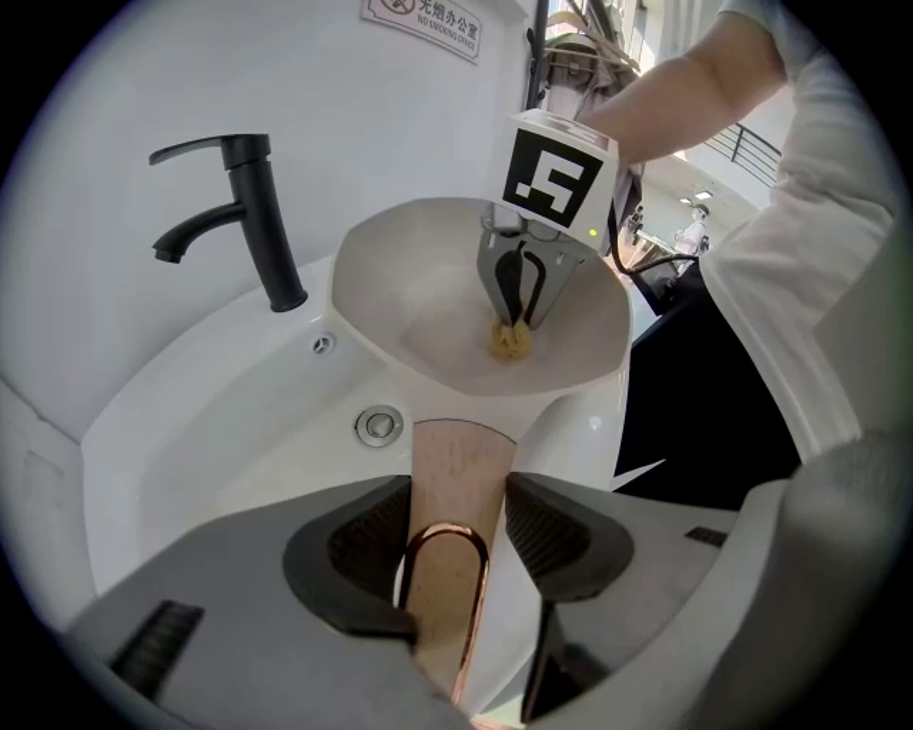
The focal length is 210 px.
- Looking at the round drain near <378, 427>, how wide is it?
(A) 41 mm
(B) 61 mm
(C) 91 mm
- B
- Can you tell me whether the black faucet near <274, 263> or the round drain near <378, 427> is closer to the camera?
(A) the round drain
(B) the black faucet
- B
